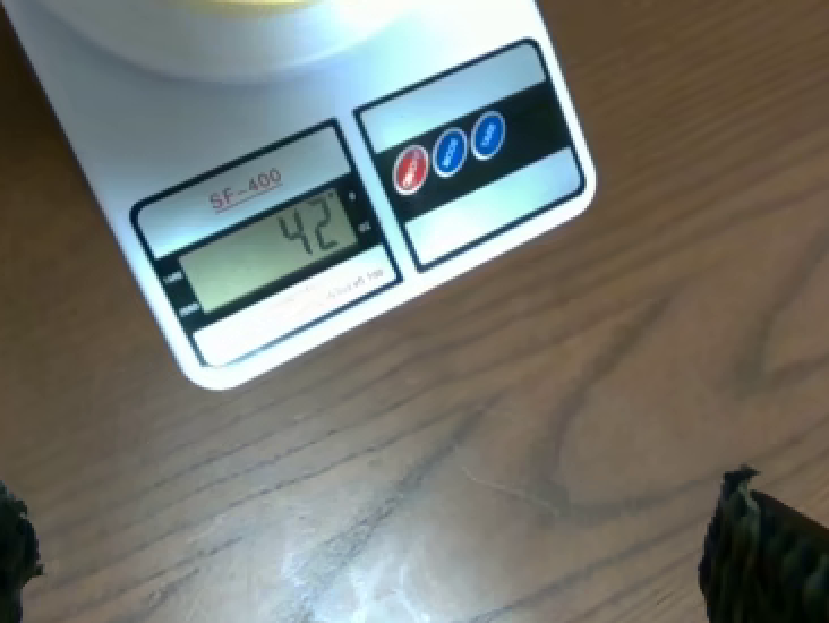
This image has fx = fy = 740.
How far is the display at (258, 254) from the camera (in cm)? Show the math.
Real size ≈ 5.1 cm
Endpoints: (190, 286), (344, 215)
Size in pixels = √((344 - 190)² + (286 - 215)²) = 170 px
Distance = focal length × real size / size in pixels = 740 × 5.1 / 170 = 22.2 cm
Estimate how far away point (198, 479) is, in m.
0.233
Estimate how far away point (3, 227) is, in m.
0.221
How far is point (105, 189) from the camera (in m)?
0.207
